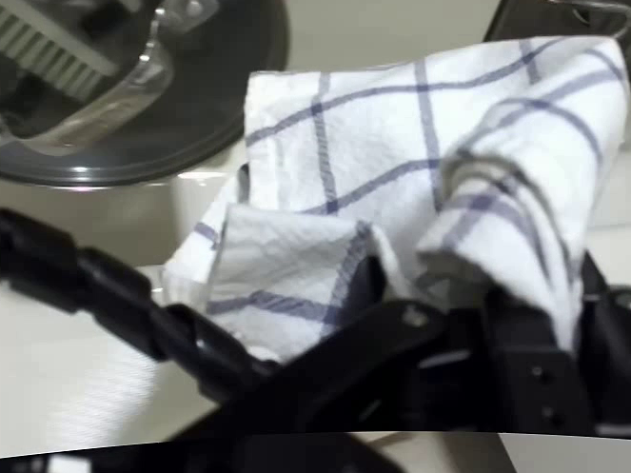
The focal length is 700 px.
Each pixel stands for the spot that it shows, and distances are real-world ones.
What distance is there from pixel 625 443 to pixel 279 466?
0.045 meters

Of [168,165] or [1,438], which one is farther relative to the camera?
[1,438]

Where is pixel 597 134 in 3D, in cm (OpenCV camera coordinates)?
(5.8, -2.1, 13.8)

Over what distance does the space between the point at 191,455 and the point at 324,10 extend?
42.8cm

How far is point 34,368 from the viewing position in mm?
444

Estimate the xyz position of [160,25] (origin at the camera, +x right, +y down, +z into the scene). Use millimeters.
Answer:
(-59, -82, 276)

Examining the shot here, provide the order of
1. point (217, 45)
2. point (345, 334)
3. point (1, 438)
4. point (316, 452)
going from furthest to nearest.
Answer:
point (1, 438) → point (217, 45) → point (345, 334) → point (316, 452)

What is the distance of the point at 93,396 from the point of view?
17.41 inches

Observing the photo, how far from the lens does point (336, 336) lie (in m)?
0.116

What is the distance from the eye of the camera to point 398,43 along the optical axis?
1.696 feet

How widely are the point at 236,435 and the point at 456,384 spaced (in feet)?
0.147

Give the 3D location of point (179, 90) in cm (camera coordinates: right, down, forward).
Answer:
(-5.9, -6.5, 31.5)

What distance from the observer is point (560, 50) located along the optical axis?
150 mm

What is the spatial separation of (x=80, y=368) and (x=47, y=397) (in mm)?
23

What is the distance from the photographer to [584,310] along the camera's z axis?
0.123m

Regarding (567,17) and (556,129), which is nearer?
(556,129)

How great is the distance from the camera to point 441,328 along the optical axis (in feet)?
0.383

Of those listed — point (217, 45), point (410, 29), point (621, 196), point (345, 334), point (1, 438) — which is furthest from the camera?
point (621, 196)

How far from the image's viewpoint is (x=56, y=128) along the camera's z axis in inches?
11.78

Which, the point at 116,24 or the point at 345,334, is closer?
the point at 345,334

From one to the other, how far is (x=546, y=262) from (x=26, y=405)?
0.385 meters

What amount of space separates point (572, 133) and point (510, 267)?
3.4 cm

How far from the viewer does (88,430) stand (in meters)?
0.435
